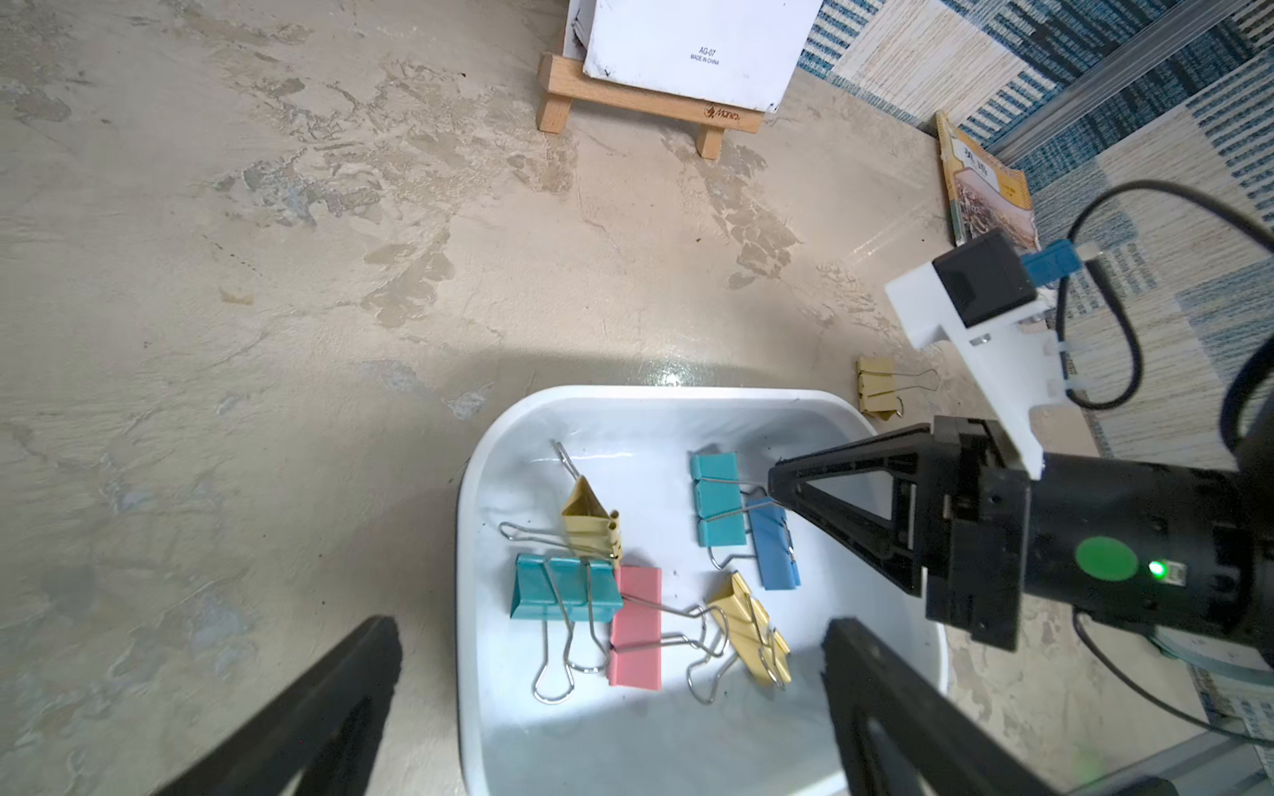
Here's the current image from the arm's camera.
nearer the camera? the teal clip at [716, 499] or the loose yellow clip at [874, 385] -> the teal clip
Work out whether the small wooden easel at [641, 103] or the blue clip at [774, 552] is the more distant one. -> the small wooden easel
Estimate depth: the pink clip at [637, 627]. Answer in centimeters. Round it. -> 22 cm
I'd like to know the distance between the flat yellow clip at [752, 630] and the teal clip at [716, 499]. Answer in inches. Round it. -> 3 in
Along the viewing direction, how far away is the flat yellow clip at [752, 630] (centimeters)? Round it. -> 24 cm
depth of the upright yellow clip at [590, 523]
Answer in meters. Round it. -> 0.19 m
